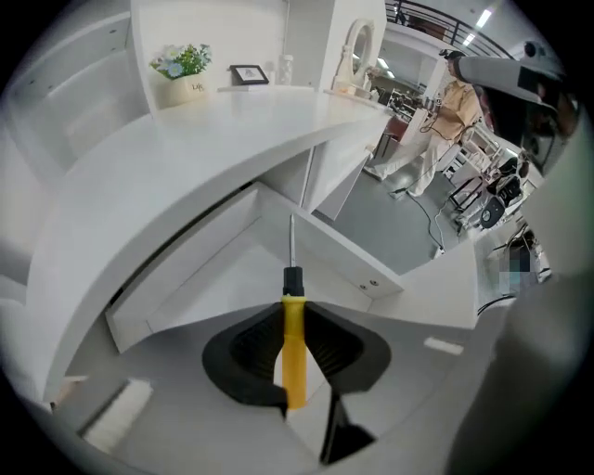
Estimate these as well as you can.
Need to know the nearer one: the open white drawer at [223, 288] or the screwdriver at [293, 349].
The screwdriver is in front.
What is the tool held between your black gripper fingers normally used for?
It is normally used for turning screws to tighten or loosen them.
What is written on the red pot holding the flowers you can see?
The pot is cream-coloured, not red.
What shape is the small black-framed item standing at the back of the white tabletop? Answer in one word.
Rectangular
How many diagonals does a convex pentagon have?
A convex pentagon has five diagonals.
